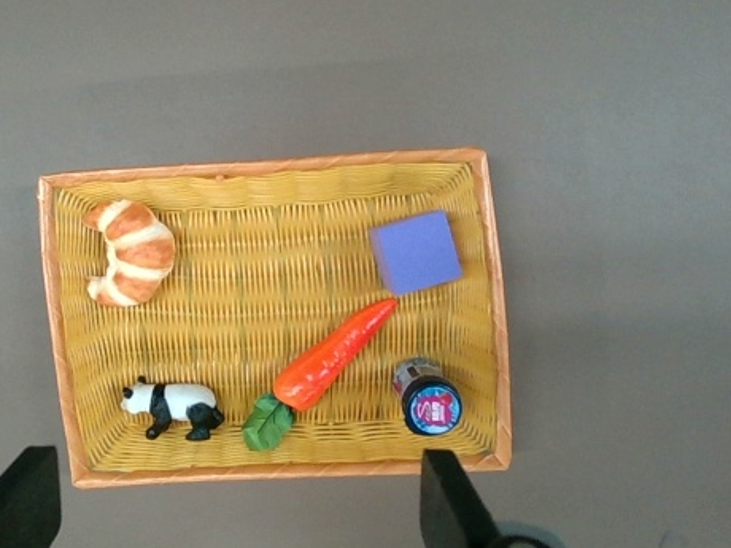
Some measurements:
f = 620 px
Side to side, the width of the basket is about 28 centimeters.
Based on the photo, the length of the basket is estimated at 40 centimeters.
